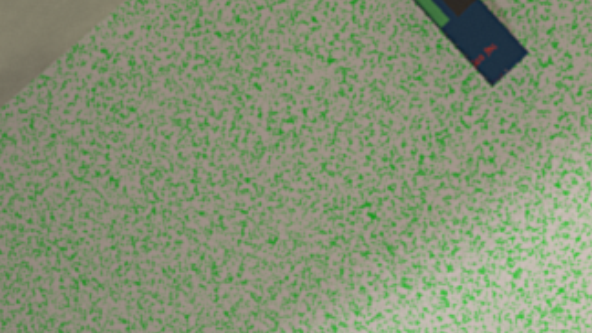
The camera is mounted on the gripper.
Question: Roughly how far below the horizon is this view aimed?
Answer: 77°

